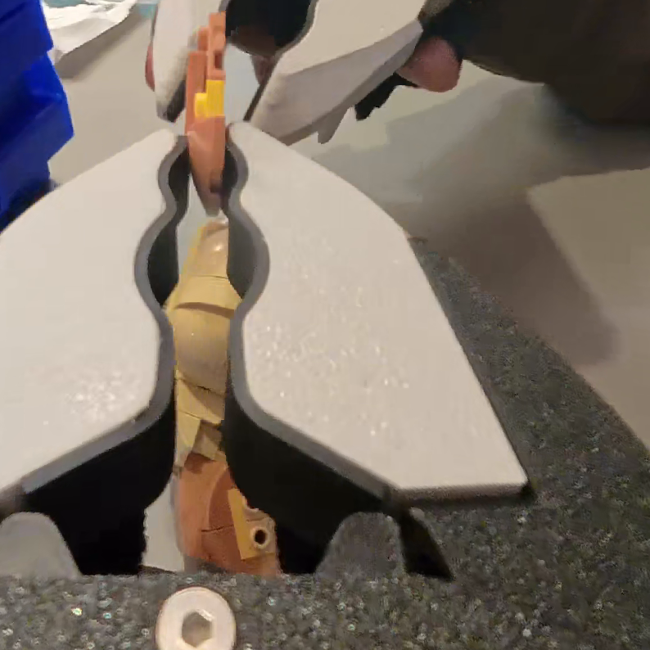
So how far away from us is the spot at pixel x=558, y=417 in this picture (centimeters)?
8.0
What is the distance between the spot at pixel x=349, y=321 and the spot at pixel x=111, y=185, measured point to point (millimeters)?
45
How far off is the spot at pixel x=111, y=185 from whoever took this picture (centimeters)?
9.9
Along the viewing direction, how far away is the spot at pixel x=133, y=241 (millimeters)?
91
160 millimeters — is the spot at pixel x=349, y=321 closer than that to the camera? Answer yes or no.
yes
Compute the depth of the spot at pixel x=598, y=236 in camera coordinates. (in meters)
0.305
